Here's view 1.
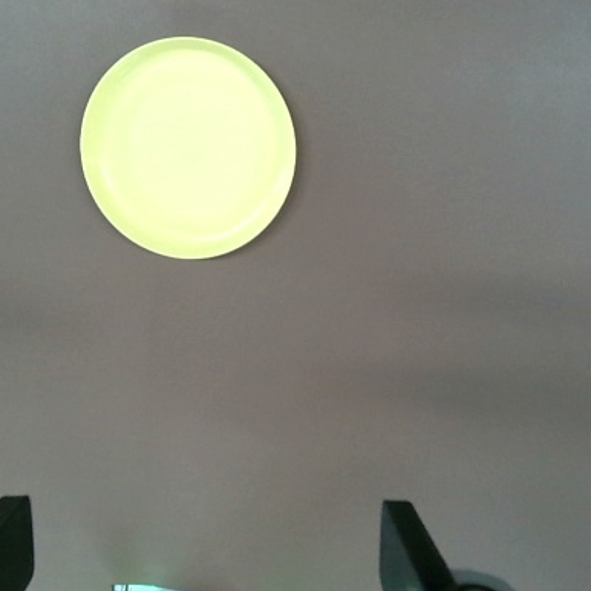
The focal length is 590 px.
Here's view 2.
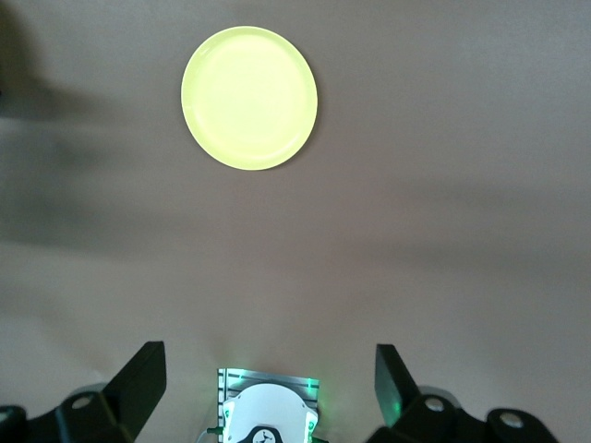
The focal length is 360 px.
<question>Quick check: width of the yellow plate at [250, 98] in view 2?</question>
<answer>0.186m.</answer>
